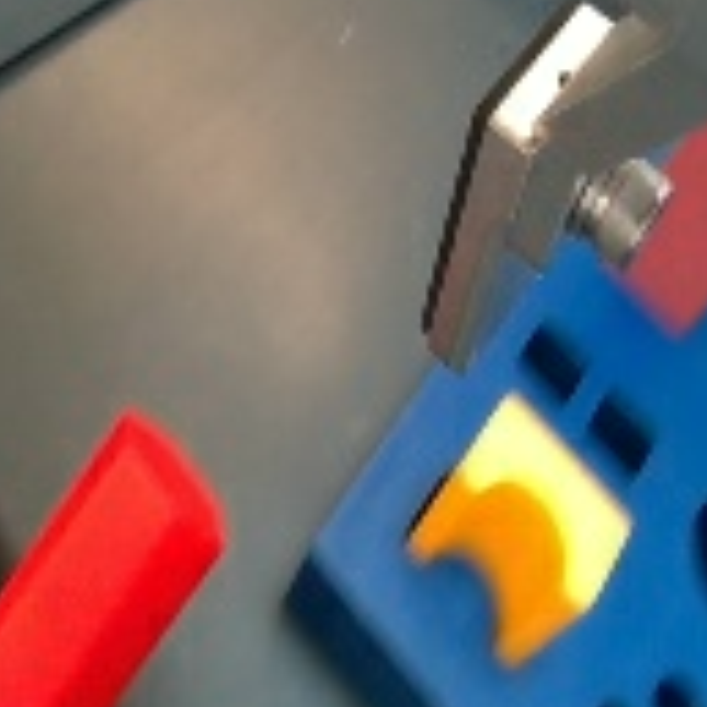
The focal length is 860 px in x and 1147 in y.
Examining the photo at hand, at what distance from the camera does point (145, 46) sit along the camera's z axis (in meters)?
0.43

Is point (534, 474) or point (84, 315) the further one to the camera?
point (84, 315)

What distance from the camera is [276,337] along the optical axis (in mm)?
391

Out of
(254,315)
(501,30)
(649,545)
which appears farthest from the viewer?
(501,30)

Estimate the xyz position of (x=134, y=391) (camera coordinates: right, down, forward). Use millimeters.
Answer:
(-94, 12, 361)

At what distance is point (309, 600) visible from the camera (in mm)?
329

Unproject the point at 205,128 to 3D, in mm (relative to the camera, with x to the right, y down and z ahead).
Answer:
(-75, -85, 423)

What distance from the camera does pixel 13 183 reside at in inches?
15.01

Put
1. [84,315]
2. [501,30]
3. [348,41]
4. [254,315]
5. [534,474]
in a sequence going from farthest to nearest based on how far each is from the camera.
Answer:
1. [501,30]
2. [348,41]
3. [254,315]
4. [84,315]
5. [534,474]

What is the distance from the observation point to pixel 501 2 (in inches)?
20.40

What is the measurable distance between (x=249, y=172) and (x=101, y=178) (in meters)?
0.07

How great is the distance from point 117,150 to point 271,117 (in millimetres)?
82

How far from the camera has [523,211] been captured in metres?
0.11

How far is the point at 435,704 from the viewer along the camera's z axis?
0.30 m

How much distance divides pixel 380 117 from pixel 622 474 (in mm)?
180

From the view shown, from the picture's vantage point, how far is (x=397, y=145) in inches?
17.86

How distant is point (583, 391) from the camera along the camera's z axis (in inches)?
14.29

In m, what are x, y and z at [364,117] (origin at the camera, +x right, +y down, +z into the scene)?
(0.005, -0.094, 0.455)

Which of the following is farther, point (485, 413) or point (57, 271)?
point (57, 271)

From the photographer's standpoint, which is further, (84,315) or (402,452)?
(84,315)

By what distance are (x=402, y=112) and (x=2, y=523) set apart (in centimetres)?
26.0

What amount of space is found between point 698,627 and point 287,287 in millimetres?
193

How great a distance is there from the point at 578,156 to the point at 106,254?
311 mm
